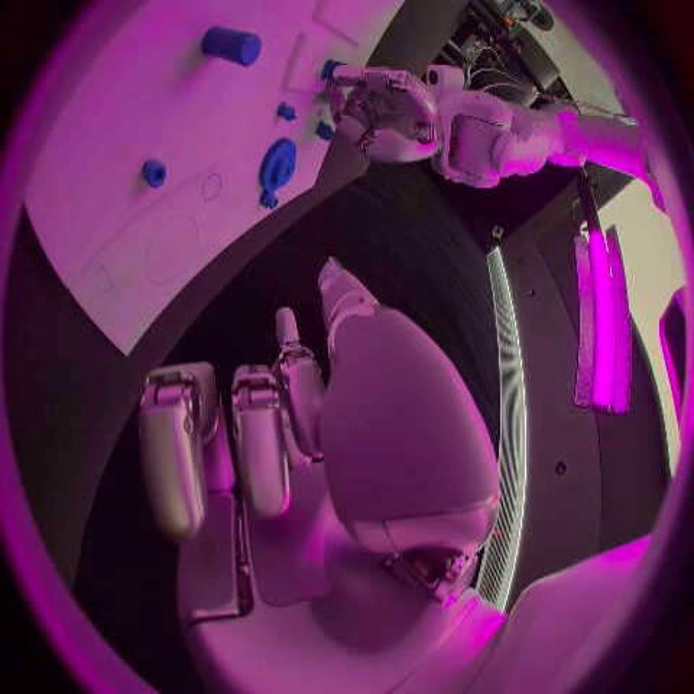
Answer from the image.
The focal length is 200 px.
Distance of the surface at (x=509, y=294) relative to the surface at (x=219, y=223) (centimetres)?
Approximately 245.5 centimetres
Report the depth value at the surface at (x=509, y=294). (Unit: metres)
Approximately 1.621 metres
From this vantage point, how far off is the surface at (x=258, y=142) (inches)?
Approximately 6.2 inches
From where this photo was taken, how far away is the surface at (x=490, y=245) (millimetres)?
Approximately 2127 millimetres
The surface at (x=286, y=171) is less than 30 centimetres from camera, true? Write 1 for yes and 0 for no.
1
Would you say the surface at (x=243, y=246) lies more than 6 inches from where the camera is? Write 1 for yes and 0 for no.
1
